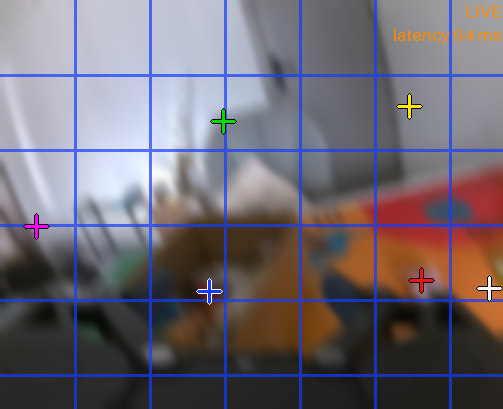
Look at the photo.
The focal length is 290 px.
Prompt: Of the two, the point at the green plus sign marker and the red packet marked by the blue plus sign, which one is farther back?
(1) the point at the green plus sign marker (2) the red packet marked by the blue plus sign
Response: (1) the point at the green plus sign marker

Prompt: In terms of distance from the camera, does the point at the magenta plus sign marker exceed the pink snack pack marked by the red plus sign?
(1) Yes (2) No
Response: (1) Yes

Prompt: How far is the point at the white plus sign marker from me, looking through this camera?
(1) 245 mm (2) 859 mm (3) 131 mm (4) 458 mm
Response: (1) 245 mm

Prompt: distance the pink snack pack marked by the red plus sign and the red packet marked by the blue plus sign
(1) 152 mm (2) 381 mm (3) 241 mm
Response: (3) 241 mm

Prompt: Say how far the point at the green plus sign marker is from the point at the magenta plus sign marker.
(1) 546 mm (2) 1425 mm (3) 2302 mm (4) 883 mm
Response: (3) 2302 mm

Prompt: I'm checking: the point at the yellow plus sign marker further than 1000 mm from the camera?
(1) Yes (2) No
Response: (1) Yes

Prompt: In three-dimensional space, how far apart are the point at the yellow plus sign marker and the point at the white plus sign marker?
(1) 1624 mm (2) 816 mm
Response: (1) 1624 mm

